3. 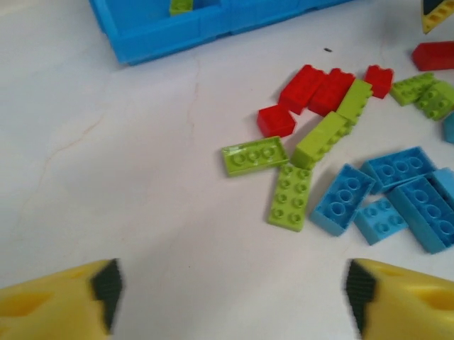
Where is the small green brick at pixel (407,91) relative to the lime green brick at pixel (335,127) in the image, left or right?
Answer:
right
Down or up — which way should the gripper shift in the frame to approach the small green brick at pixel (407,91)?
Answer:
up
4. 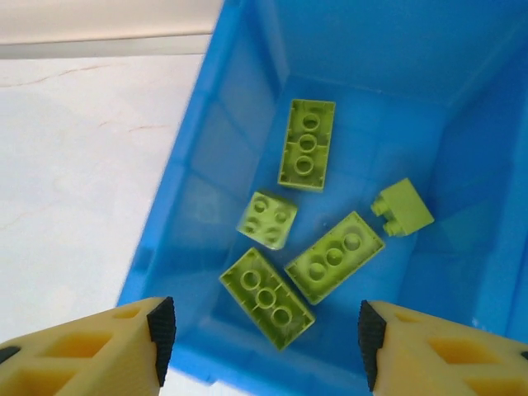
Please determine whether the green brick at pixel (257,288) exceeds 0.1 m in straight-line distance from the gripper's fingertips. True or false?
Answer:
True
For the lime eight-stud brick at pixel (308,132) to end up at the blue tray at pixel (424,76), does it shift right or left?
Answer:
right
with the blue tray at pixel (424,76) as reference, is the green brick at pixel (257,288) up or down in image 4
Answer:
down
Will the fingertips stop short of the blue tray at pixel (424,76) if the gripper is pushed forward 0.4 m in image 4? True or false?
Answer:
False
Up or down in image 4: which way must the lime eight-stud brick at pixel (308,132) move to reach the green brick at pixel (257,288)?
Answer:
down
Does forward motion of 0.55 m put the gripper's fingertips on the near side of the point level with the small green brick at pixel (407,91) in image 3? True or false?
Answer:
False
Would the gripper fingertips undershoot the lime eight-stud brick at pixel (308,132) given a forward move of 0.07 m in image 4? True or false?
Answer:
True
